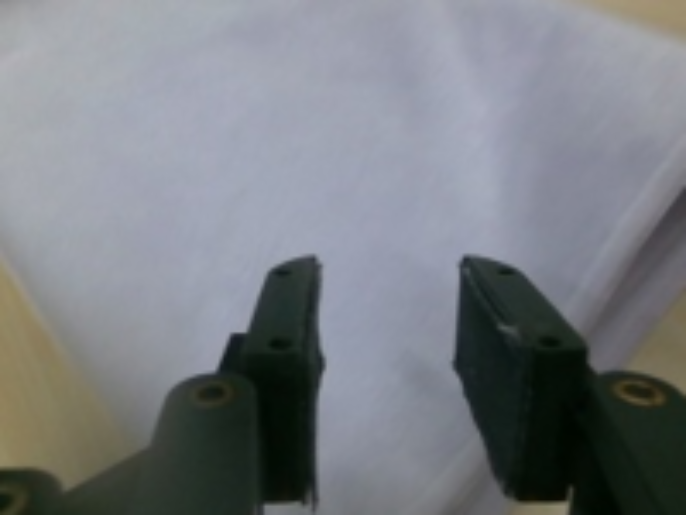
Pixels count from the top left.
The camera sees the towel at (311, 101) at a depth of 9 inches.
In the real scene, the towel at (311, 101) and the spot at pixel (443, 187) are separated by 3 inches, point to point.
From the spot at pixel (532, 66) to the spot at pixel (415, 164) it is 2 inches.
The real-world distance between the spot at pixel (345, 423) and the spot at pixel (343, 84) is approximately 5 inches.
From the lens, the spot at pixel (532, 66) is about 8 inches away.
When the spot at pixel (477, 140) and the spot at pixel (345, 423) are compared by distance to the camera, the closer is the spot at pixel (345, 423).
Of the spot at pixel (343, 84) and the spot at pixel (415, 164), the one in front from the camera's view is the spot at pixel (415, 164).
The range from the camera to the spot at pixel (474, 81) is 8 inches.
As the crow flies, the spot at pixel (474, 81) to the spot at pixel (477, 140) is 1 inch.
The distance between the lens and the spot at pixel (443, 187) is 7 inches.
